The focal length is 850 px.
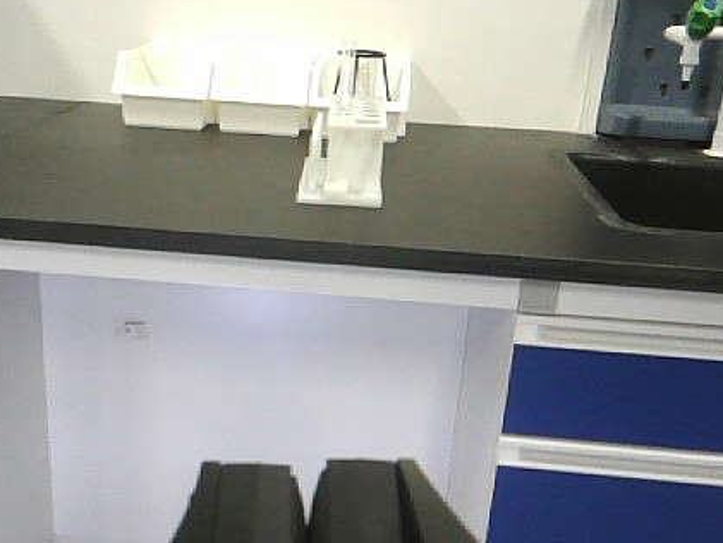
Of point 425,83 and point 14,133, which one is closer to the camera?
point 14,133

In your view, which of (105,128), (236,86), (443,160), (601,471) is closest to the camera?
(601,471)

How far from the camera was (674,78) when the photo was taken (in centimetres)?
148.2

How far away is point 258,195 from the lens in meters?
1.008

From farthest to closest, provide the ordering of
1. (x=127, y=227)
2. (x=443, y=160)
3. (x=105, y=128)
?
(x=105, y=128) → (x=443, y=160) → (x=127, y=227)

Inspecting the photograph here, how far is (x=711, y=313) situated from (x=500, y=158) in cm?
47.6

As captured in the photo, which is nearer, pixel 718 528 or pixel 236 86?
pixel 718 528

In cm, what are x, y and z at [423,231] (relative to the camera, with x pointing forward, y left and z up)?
(91.1, -6.5, 4.3)

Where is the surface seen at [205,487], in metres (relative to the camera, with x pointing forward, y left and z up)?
(0.103, 0.019, -0.027)

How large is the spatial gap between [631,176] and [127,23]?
0.895 meters

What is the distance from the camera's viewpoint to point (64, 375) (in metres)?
1.325

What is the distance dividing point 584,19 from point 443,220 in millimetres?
708

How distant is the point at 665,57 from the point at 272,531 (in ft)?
4.989

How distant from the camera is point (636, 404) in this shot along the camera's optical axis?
0.917m

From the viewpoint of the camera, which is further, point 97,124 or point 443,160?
point 97,124

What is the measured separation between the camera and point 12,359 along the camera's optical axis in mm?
1195

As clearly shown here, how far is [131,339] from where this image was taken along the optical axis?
51.16 inches

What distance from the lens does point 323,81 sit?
4.734 ft

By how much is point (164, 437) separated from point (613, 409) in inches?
28.90

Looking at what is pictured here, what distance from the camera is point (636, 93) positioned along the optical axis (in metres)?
1.492

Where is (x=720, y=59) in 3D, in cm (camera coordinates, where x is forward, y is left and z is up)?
(145.4, -58.1, 34.5)

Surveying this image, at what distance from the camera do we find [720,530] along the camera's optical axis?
95.5 centimetres

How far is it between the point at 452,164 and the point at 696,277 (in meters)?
0.449
